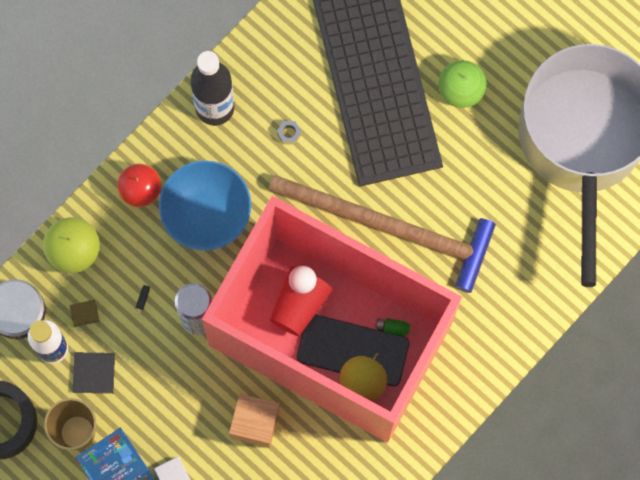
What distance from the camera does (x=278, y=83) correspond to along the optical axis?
3.234m

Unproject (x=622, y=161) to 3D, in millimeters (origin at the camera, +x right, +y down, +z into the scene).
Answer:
(455, -118, 3207)

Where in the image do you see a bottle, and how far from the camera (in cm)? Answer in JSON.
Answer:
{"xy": [47, 341], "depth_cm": 301.7}

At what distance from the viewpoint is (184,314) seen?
3021 millimetres

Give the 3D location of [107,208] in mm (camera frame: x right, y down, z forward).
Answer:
(-318, -47, 3190)

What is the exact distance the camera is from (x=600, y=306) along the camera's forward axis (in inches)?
160.68

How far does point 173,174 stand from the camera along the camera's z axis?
3.159 metres

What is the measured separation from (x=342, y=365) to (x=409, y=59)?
1.570 feet

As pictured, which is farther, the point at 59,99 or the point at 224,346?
the point at 59,99

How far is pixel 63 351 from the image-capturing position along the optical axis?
3.107 meters

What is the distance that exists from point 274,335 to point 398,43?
0.484m

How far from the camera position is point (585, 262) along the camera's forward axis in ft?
9.959

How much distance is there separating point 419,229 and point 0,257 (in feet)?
3.955

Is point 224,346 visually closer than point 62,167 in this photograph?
Yes

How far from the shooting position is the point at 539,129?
3.217 meters

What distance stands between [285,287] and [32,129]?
1.194 metres

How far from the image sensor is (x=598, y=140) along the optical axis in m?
3.213

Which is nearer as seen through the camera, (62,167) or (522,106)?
(522,106)
